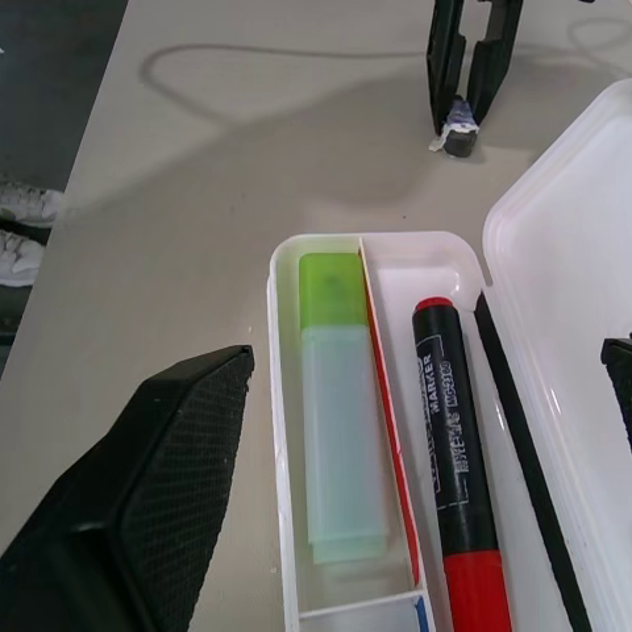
### To pass between the red marker located at (462, 494) and the lime-green marker located at (345, 448) without going around either, which side of the red marker located at (462, 494) should the fingers skim past, left or right?
left

### If we keep only the pixel columns to the left of the lime-green marker located at (345, 448)'s center, is the red marker located at (462, 494)'s center kept?
no

